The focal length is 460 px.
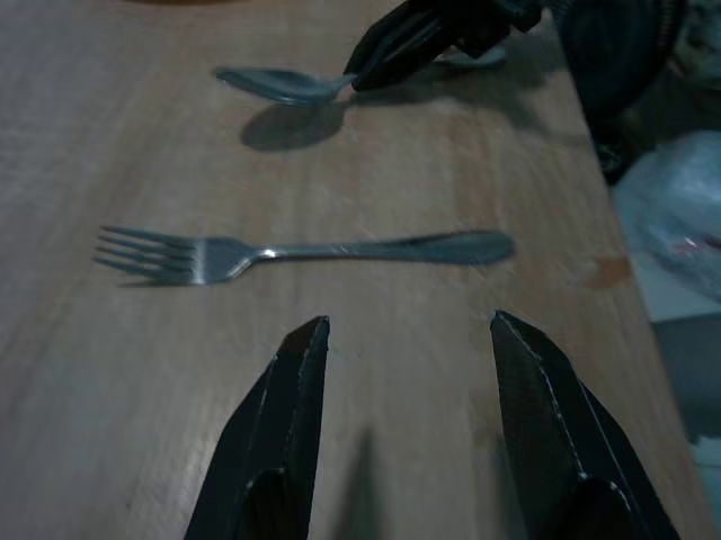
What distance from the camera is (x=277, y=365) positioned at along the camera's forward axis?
8.4 cm

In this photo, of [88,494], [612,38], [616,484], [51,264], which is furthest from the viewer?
[612,38]

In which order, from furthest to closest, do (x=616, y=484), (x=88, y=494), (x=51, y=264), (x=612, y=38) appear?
(x=612, y=38) → (x=51, y=264) → (x=88, y=494) → (x=616, y=484)

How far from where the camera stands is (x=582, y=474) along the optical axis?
6.7 cm

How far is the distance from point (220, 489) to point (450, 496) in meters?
0.117

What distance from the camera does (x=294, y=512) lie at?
0.066 meters

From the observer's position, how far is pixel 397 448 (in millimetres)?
168

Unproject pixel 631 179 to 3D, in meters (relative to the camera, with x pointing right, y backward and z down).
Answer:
(0.580, -1.001, -0.195)

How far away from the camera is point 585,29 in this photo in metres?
0.788

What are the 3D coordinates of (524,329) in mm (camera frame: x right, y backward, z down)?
(34, -98, 13)

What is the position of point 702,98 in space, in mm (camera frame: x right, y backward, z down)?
(719, -980, -364)

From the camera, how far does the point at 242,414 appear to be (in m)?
0.075

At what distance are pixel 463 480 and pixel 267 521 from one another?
11.5 centimetres

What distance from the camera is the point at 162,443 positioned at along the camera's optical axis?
0.165 metres

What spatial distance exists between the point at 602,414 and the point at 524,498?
20 mm

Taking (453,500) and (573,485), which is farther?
(453,500)

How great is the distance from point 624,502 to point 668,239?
1097 millimetres

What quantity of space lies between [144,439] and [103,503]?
0.023 meters

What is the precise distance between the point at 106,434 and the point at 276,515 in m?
0.131

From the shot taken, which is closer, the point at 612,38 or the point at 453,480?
the point at 453,480

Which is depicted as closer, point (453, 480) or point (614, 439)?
point (614, 439)

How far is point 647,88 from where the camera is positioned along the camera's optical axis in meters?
0.864

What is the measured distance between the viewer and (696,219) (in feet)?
3.017
